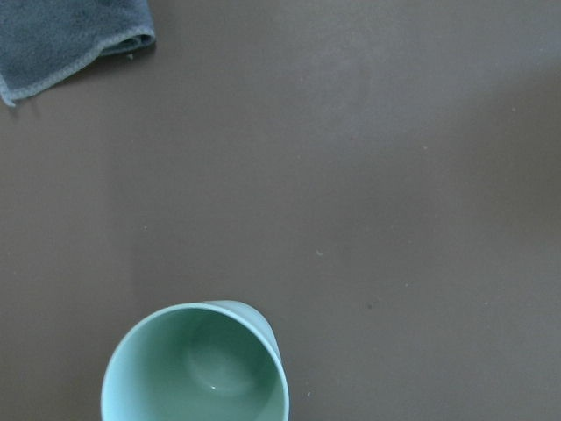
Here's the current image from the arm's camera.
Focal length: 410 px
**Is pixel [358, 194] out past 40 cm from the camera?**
No

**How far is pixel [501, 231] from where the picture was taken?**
24.3 cm, roughly.

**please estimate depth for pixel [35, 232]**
Depth: 25.5 cm.

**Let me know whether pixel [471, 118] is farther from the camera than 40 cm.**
No

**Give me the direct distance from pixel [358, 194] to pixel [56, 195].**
My estimate is 19.0 cm.

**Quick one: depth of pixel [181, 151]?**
I'd say 25.5 cm.

